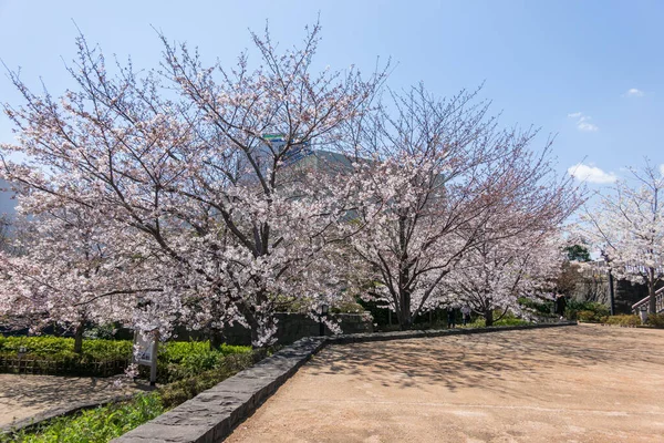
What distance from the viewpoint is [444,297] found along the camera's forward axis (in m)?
16.7

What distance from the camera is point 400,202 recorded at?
1156cm

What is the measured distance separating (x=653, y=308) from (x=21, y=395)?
24.0 metres

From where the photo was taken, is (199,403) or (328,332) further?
(328,332)

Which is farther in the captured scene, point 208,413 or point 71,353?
point 71,353

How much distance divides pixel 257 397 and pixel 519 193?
1042 centimetres

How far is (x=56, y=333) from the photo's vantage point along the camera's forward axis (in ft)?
59.9

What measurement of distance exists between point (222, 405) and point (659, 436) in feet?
12.5

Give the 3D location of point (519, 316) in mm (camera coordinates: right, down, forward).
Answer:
(7347, 3706, 17641)

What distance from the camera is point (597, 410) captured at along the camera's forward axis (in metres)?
4.68

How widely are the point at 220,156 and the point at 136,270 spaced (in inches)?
123

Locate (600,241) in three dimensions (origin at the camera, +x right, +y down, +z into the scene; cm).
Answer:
(1479, 113, 2481)

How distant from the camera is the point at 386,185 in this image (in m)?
10.4

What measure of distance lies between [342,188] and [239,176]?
2771mm

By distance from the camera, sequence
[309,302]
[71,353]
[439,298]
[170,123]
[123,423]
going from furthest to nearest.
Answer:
1. [439,298]
2. [71,353]
3. [309,302]
4. [170,123]
5. [123,423]

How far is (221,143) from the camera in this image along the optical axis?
399 inches

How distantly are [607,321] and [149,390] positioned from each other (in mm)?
19115

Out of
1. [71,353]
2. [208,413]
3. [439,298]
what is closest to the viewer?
[208,413]

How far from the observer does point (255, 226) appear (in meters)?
9.23

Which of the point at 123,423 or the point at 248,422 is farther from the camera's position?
the point at 123,423

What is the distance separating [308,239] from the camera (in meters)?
8.98

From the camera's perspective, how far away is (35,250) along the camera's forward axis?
47.2 feet

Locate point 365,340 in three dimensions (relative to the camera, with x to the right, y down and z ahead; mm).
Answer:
(771, 2716, 10281)
